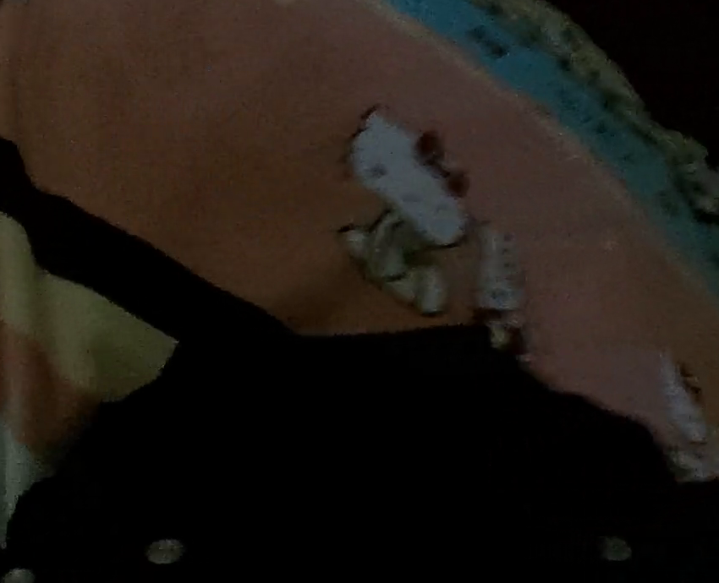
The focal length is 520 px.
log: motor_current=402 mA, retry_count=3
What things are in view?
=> A black gripper shape, a pinkish-orange surface with whitish shapes and a blue band, and a patch of pale yellow and orange at the left.
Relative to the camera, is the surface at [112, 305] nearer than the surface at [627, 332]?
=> yes
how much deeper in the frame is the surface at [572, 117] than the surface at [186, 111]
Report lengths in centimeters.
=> 51
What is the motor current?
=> The motor current is 402 mA.
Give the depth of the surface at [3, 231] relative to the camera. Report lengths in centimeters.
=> 24
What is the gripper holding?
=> Nothing that can be seen.
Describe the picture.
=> A dim, blurry view shows a black gripper shape in front of a pinkish-orange surface with pale printed-looking shapes and a blue band along its curved edge.
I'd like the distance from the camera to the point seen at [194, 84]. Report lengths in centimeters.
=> 38
